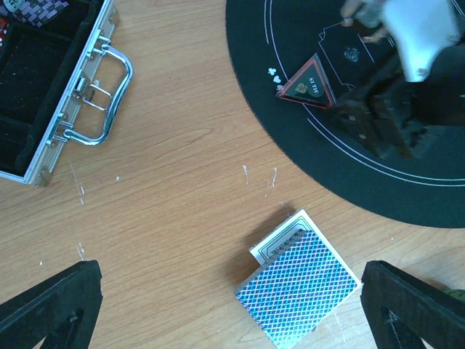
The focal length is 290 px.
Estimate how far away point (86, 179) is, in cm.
28.1
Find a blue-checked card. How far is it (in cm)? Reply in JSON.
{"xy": [299, 283], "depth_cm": 24.4}
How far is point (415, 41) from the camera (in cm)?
18.8
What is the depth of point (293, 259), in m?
0.247
